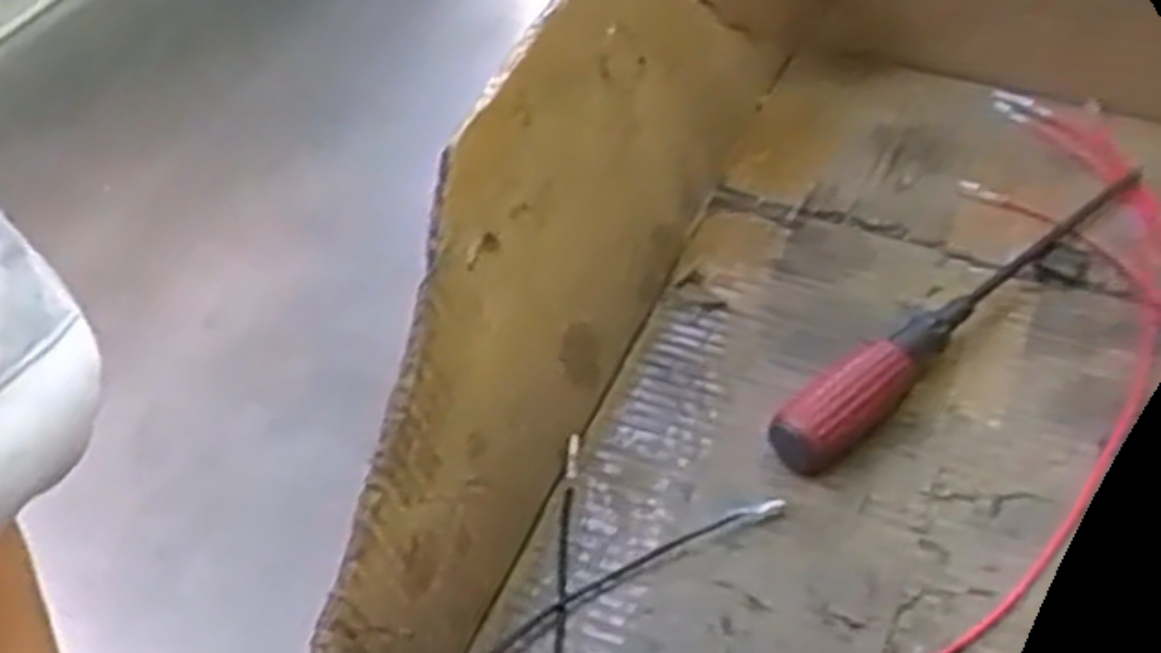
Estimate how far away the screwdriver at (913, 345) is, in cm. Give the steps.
Opposite edges: (795, 473), (1132, 169)
True span parallel to the image plane ~ 21.7 cm
Span in the image = sqrt((1132 - 795)**2 + (473 - 169)**2) = 454 px
Focal length ~ 1310 px
Depth = focal length * true span / span in the image = 1310 * 21.7 / 454 = 62.6 cm
